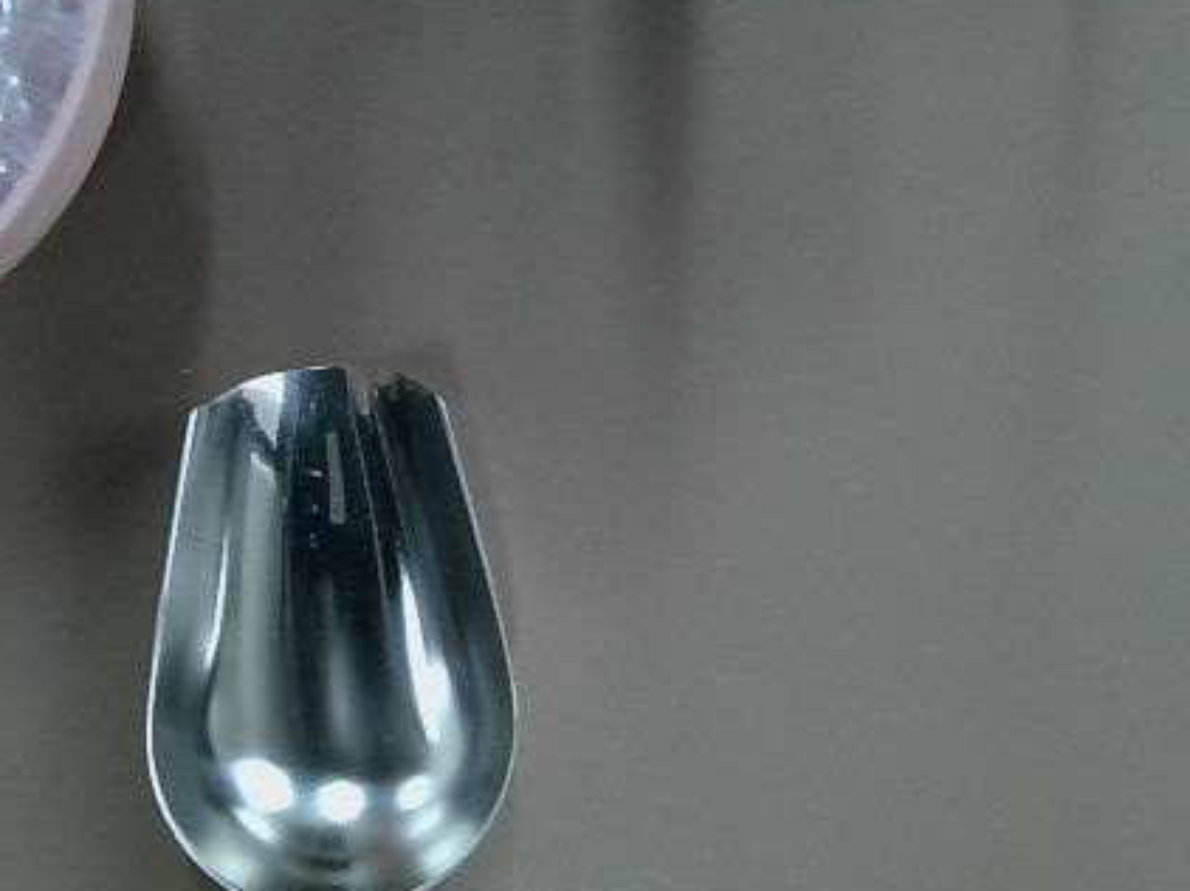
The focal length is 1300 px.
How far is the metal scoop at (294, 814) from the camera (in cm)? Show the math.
Real size ≈ 8.3 cm
Edges: (163, 803), (483, 832)
Apparent size = √((483 − 163)² + (832 − 803)²) = 321 px
Distance = focal length × real size / apparent size = 1300 × 8.3 / 321 = 33.6 cm
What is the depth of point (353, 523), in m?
0.351
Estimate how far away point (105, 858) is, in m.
0.386
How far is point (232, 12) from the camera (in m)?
0.361
